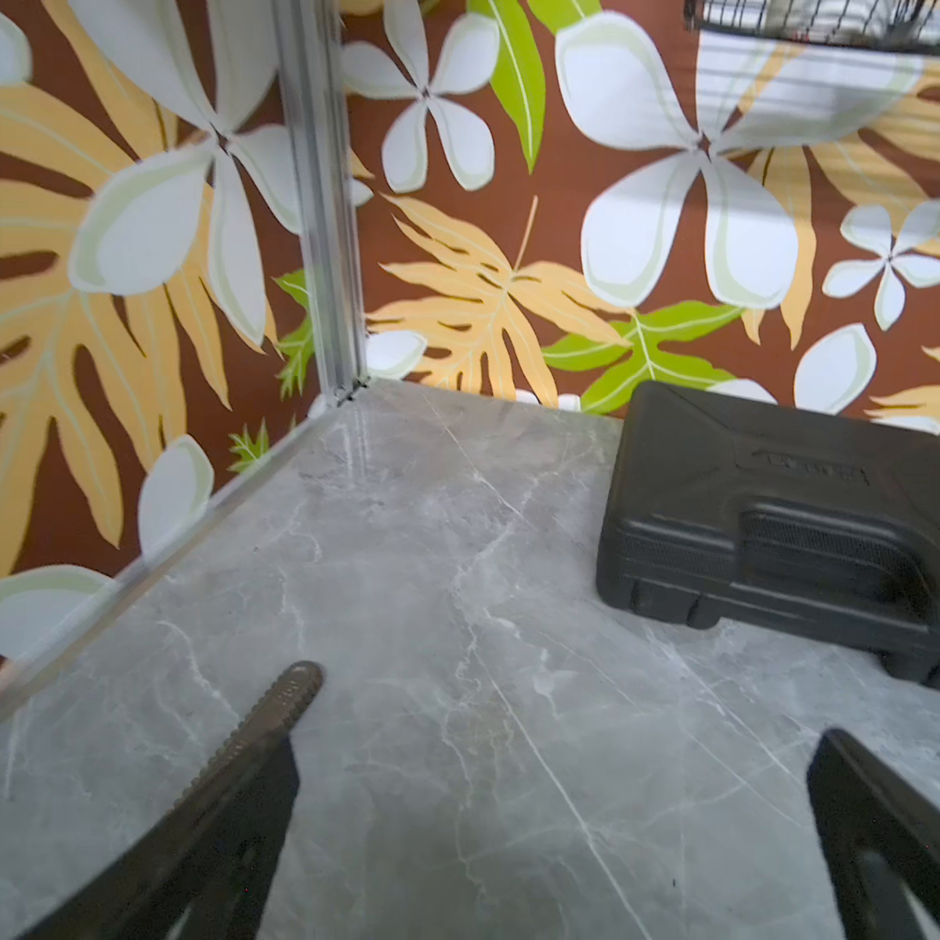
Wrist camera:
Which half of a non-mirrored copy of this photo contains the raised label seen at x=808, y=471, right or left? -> right
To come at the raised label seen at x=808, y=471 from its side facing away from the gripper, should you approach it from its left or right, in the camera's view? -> right
